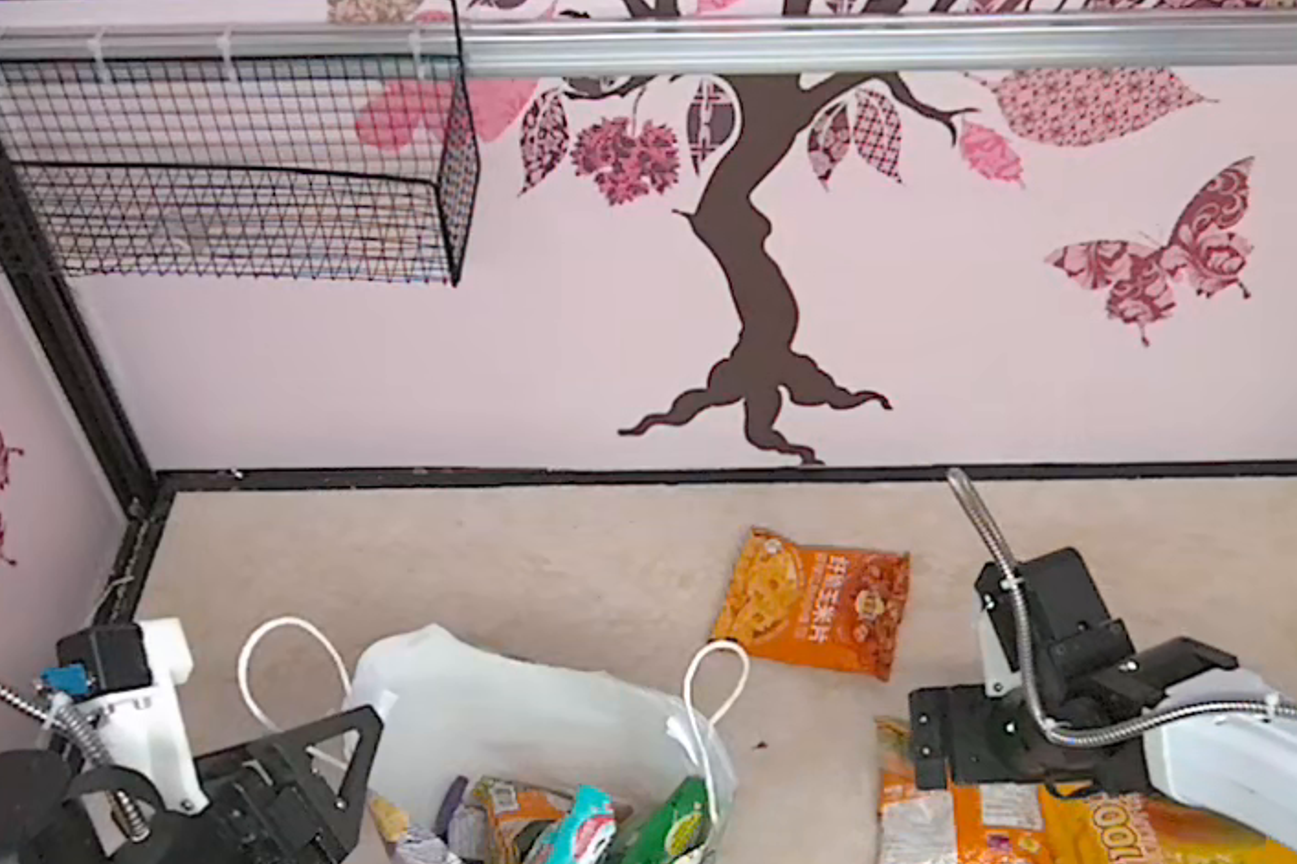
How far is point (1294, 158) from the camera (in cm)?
106.0
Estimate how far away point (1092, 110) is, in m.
1.021
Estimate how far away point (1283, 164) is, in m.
1.068
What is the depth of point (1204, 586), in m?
1.157
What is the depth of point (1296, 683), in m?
1.091
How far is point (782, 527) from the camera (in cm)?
120.9
